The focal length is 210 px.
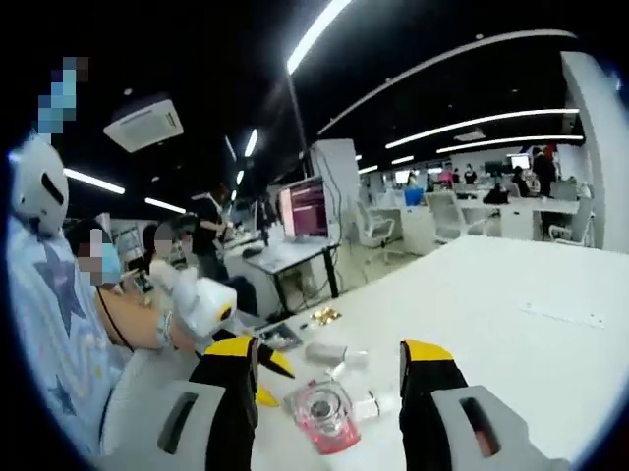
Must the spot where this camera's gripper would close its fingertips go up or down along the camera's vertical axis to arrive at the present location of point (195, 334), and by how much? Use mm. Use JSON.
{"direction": "down", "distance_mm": 53}

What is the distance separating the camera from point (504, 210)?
1624 mm

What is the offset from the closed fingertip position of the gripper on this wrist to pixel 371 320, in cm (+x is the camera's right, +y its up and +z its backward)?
(9.2, -12.3, -33.9)

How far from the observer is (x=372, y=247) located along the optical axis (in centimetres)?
365.6

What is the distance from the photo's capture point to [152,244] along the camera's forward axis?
106.1 centimetres

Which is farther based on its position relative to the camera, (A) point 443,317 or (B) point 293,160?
(B) point 293,160

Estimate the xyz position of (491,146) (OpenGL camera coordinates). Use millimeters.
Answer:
(3872, 2340, -3337)

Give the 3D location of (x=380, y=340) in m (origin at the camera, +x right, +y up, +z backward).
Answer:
(0.109, -0.195, -0.387)

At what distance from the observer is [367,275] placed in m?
2.705

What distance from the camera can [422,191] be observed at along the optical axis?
2.840 metres

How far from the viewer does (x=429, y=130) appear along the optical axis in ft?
13.255

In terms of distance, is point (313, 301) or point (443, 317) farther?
point (313, 301)

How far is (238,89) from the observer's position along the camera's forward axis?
1.919 meters

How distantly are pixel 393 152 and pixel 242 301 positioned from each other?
525.4 cm

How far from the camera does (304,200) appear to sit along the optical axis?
0.819 meters

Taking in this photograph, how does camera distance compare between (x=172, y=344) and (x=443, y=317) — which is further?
(x=443, y=317)

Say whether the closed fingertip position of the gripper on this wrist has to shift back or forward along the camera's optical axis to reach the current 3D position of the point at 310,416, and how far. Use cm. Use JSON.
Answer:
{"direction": "forward", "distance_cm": 10.0}

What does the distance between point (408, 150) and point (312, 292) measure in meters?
4.792

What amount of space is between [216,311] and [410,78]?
378.0 cm

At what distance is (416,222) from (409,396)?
2.937 meters

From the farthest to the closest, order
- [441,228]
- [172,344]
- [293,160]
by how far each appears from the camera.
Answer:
[441,228] > [293,160] > [172,344]

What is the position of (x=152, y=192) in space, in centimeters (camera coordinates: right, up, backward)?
(-392.3, 118.7, -331.4)

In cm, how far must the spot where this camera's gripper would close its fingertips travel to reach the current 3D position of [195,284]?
19.0

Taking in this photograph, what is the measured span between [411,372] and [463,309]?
0.442m

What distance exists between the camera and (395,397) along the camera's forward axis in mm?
237

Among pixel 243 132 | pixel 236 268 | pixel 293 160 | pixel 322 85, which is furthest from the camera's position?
pixel 243 132

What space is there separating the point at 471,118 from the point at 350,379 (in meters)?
5.308
